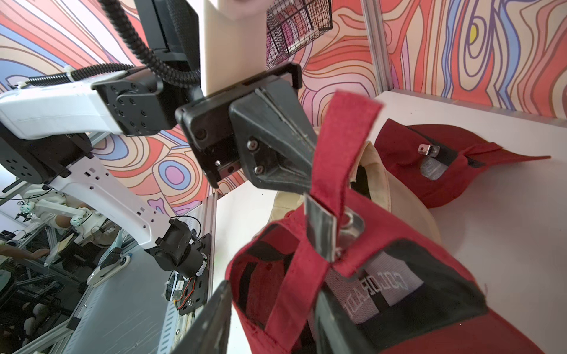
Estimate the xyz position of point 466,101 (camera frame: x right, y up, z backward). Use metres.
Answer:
(0.478, 0.173, -0.492)

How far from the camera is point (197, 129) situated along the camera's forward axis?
0.128 metres

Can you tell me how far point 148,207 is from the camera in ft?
1.389

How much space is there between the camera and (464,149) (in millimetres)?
341

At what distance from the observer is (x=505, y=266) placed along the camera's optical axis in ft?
0.824

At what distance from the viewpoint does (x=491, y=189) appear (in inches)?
12.55

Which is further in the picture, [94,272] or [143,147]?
[94,272]

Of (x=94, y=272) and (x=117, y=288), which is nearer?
(x=117, y=288)

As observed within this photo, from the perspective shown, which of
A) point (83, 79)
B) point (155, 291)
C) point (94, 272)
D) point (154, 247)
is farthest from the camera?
point (94, 272)

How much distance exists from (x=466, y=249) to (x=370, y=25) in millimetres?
636

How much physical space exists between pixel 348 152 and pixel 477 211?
1.260ft

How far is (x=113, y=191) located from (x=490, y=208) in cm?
63.4

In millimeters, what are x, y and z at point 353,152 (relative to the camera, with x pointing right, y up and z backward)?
(25, 7, -64)

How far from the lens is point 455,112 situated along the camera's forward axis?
46.7 cm

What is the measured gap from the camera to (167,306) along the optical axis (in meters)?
0.479

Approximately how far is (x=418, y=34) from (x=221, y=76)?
64.6 centimetres

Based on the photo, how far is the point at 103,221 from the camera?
1.101m
